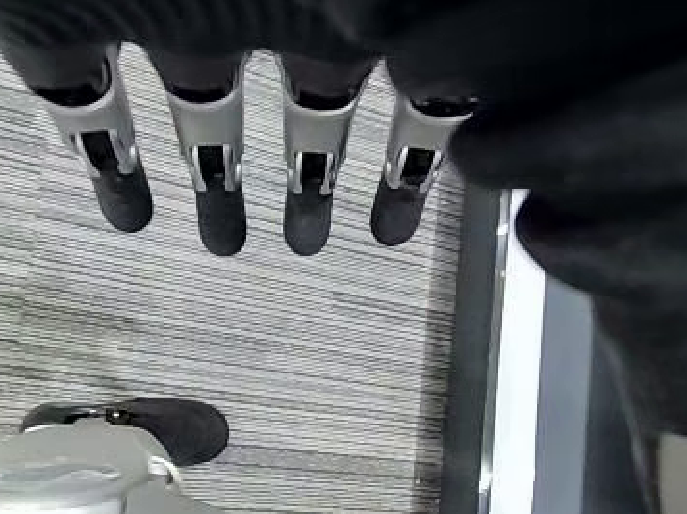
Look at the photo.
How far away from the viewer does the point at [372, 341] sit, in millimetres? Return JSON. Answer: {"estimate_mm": 644}
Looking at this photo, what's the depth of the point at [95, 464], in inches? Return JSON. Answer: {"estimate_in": 10}
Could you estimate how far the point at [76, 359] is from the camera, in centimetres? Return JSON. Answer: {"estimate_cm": 51}
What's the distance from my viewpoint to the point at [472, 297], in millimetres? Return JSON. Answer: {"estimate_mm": 649}
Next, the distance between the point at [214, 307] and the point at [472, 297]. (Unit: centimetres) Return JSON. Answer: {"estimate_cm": 27}
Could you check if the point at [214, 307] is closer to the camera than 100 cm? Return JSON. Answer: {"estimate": true}
